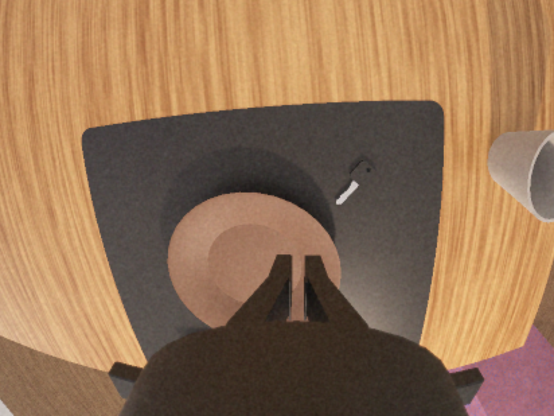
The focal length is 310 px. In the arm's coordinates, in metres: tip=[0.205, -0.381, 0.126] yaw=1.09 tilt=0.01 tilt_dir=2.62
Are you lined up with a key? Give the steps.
Key: at (358, 179)
Where the gripper would land: (299, 183)
Offset right in the picture: about 0.052 m
Offset up in the picture: about 0.004 m
Picture right, in the arm's axes = (cos(yaw), sin(yaw)) = (cos(1.09), sin(1.09)) = (0.462, 0.887)
Picture up, in the arm's axes = (-sin(yaw), cos(yaw)) = (-0.887, 0.462)
Move = offset right * picture right + offset up * picture up = 0.052 * (0.462, 0.887) + 0.004 * (-0.887, 0.462) = (0.020, 0.048) m
Goal = tip + move = (0.205, -0.381) + (0.020, 0.048) = (0.225, -0.333) m
Length of the move = sqrt(0.020^2 + 0.048^2) = 0.052 m
Lined up (within 0.02 m)? 0.052 >= 0.02, so no
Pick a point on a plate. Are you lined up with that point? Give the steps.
Plate: at (242, 252)
Where the gripper would land: (299, 183)
Offset right in the picture: about -0.053 m
Offset up in the picture: about -0.068 m
Picture right, in the arm's axes = (cos(yaw), sin(yaw)) = (cos(1.09), sin(1.09)) = (0.462, 0.887)
Picture up, in the arm's axes = (-sin(yaw), cos(yaw)) = (-0.887, 0.462)
Move = offset right * picture right + offset up * picture up = -0.053 * (0.462, 0.887) + (-0.068) * (-0.887, 0.462) = (0.036, -0.078) m
Goal = tip + move = (0.205, -0.381) + (0.036, -0.078) = (0.241, -0.459) m
Length of the move = sqrt(0.036^2 + (-0.078)^2) = 0.086 m
Lined up (within 0.02 m)? 0.086 >= 0.02, so no
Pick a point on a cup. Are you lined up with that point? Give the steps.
Cup: at (547, 174)
Where the gripper would land: (299, 183)
Offset right in the picture: about 0.243 m
Offset up in the picture: about 0.017 m
Picture right, in the arm's axes = (cos(yaw), sin(yaw)) = (cos(1.09), sin(1.09)) = (0.462, 0.887)
Picture up, in the arm's axes = (-sin(yaw), cos(yaw)) = (-0.887, 0.462)
Move = offset right * picture right + offset up * picture up = 0.243 * (0.462, 0.887) + 0.017 * (-0.887, 0.462) = (0.097, 0.223) m
Goal = tip + move = (0.205, -0.381) + (0.097, 0.223) = (0.302, -0.158) m
Length of the move = sqrt(0.097^2 + 0.223^2) = 0.243 m
Lined up (within 0.02 m)? 0.243 >= 0.02, so no
